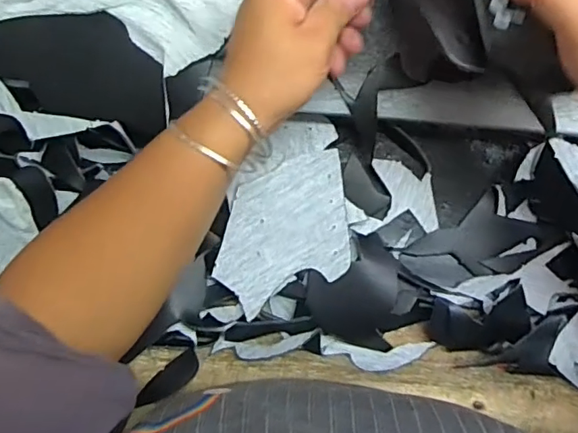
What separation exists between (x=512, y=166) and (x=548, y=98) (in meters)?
0.062

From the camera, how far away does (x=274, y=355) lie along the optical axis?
1.356 ft

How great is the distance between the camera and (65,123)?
1.351ft

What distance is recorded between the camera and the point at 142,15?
0.396 meters

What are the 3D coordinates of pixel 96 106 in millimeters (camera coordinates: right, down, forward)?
(-162, -92, 448)

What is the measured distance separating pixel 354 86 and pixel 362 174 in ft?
0.245

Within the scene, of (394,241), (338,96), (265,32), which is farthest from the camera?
(394,241)

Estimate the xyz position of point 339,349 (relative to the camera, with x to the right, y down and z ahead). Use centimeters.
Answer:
(4.1, 10.8, 43.4)

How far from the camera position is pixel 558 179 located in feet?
1.381

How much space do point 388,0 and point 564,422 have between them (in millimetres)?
337

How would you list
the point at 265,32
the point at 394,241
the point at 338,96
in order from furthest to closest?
the point at 394,241 → the point at 338,96 → the point at 265,32

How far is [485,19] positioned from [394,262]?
19.7 centimetres

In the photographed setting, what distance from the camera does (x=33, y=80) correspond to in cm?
41.1

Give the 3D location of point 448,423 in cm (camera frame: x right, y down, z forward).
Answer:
(8.4, 11.0, 28.2)

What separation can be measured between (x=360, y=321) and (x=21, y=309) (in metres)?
0.239

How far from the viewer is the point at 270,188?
0.424m

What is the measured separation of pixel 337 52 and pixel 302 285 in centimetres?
17.6

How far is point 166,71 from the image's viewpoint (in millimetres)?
391

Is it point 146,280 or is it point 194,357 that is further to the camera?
point 194,357

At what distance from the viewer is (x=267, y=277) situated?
16.28 inches

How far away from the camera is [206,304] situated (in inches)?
16.52

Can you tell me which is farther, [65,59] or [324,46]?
[65,59]

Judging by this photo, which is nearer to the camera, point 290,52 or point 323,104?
point 290,52
